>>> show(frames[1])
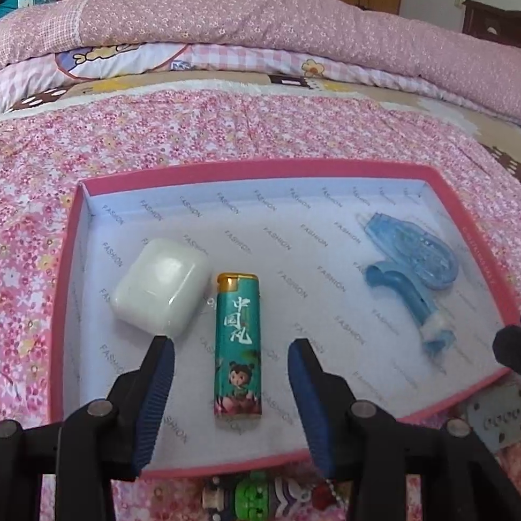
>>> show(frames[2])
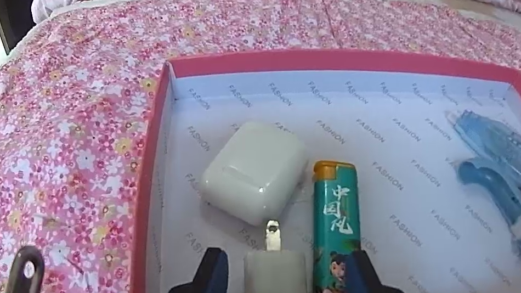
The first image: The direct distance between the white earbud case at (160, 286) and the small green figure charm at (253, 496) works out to 11.1 cm.
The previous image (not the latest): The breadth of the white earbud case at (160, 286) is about 4.2 cm.
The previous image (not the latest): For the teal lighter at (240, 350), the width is 2.3 cm.
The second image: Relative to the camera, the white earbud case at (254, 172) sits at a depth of 16.0 cm.
